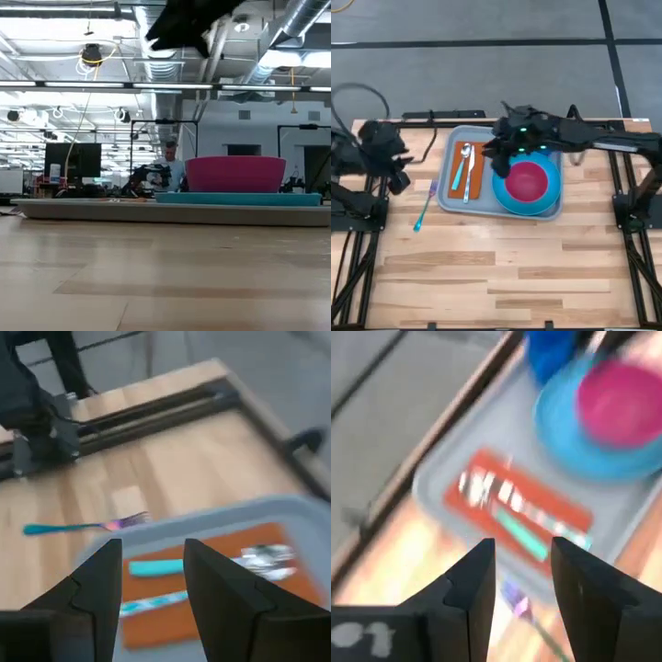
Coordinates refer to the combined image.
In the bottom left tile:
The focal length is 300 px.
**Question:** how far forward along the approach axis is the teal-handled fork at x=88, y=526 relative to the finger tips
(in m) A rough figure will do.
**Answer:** 0.32 metres

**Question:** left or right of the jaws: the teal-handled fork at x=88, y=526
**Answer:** left

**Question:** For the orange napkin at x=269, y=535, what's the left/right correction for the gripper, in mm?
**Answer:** right by 178 millimetres

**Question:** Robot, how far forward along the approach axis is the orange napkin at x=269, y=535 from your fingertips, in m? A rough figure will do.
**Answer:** 0.25 metres

